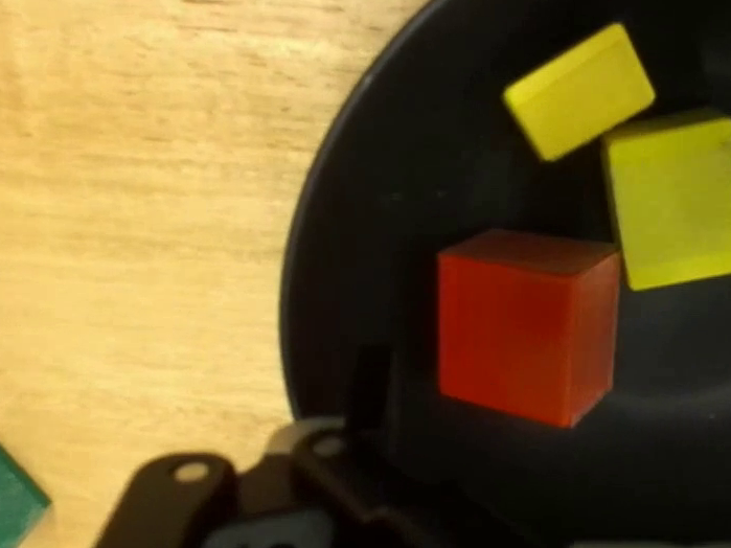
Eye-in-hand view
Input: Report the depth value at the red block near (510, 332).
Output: 16.5 cm
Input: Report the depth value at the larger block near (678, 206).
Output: 16.2 cm
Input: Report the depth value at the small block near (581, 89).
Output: 15.9 cm
